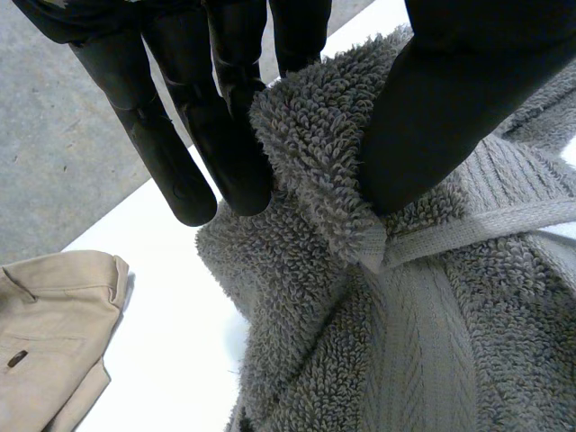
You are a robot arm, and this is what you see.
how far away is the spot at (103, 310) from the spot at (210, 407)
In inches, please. roughly 6.4 inches
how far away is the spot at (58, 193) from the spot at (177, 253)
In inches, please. roughly 14.0 inches
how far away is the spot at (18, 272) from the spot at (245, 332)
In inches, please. roughly 10.1 inches
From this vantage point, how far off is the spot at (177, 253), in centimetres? roughly 36.5 centimetres
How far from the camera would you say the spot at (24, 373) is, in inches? roughly 11.0 inches
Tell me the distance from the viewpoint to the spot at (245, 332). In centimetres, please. roughly 24.5 centimetres
